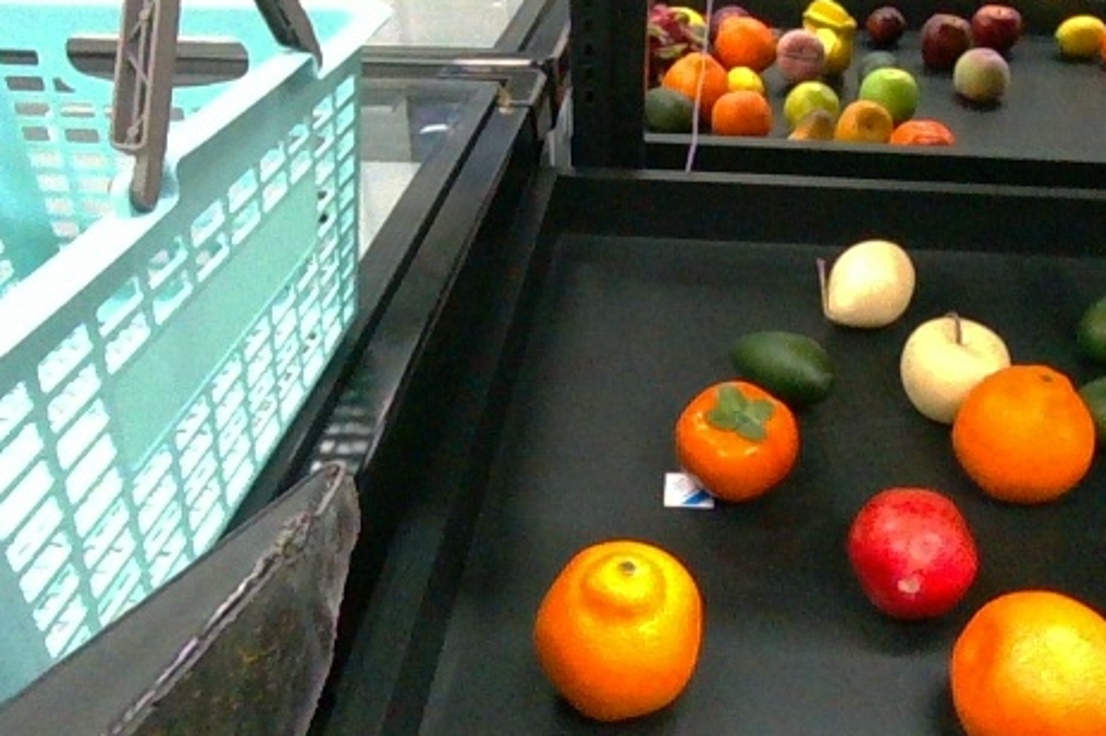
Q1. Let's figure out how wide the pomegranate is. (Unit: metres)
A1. 0.075 m

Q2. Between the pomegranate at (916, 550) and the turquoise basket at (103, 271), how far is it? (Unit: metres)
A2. 0.448 m

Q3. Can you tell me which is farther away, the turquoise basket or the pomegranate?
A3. The pomegranate

